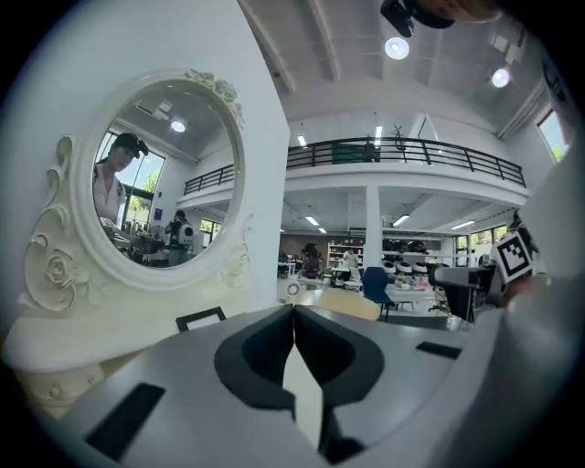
Am I right that the spot at (370, 281) is closer to the camera than the spot at (264, 278), or not?
No.

Am I right that the spot at (279, 344) is closer to the camera than the spot at (318, 184), or not?
Yes.

Am I right that the spot at (314, 263) is closer to the camera than the spot at (259, 110), or not?
No.

How far off is the spot at (314, 263) from the spot at (264, 278), in meters? Answer in a sentence.
The spot at (314, 263) lies at a distance from the spot at (264, 278) of about 2.962 m.

How far does the spot at (248, 260) lie from the point of view of this shot, in meters? Answer in a sentence.
Along the camera's viewing axis, the spot at (248, 260) is 0.563 m out.

